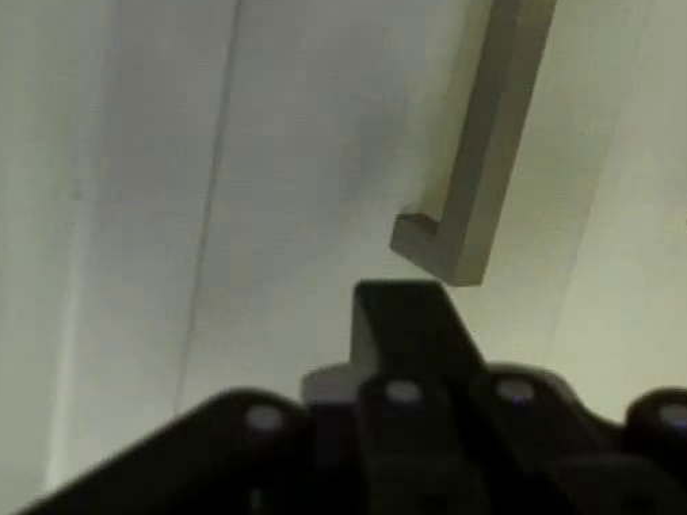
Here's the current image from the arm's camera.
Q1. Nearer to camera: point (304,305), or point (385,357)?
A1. It looks like point (385,357) is nearer.

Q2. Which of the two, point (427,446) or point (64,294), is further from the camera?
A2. Point (64,294), it's more distant.

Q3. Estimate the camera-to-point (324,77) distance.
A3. I'd estimate 28.1cm.

